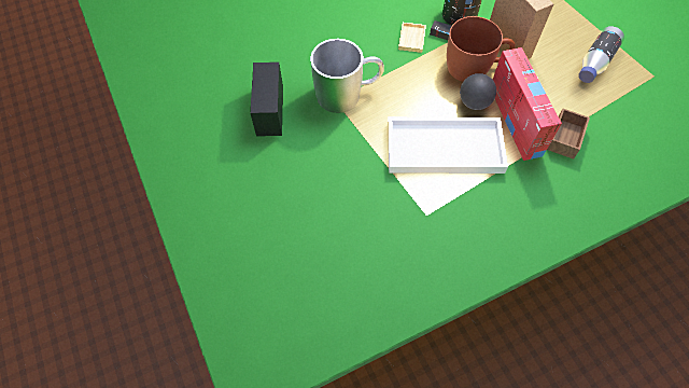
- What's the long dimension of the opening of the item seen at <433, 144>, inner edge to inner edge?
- 192 millimeters
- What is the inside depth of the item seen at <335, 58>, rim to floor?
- 103 millimeters
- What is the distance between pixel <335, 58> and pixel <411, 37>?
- 199 millimeters
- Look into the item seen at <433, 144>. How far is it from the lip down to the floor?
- 15 millimeters
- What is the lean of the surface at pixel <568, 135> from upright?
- 90 deg
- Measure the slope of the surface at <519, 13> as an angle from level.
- 90 deg
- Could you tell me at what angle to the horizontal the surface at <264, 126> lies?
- 90 deg
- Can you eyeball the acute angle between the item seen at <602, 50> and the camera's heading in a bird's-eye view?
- 36 deg
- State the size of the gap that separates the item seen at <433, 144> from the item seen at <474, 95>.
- 18 millimeters
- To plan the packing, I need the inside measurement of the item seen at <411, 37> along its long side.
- 64 millimeters
